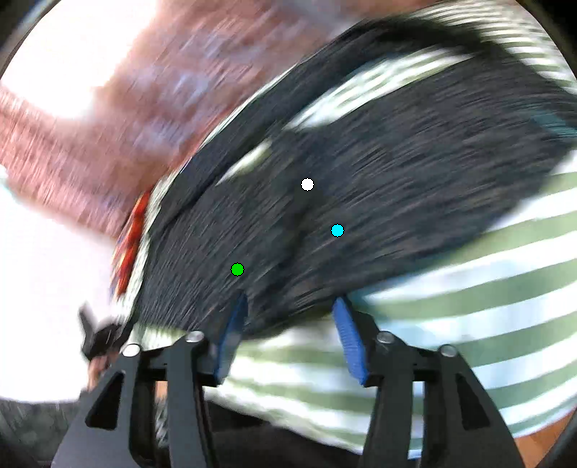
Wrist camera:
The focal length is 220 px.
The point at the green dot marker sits 8 in from the camera.
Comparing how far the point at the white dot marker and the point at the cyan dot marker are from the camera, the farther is the point at the white dot marker.
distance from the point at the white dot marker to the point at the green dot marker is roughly 4 in
